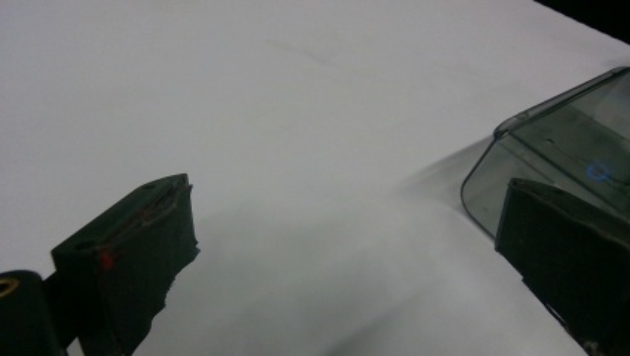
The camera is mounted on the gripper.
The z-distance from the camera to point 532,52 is 13.5 inches.
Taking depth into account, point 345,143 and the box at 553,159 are 5.6 inches apart.
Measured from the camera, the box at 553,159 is 8.4 inches away.
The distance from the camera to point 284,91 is 8.7 inches.
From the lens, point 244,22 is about 11.0 inches away.
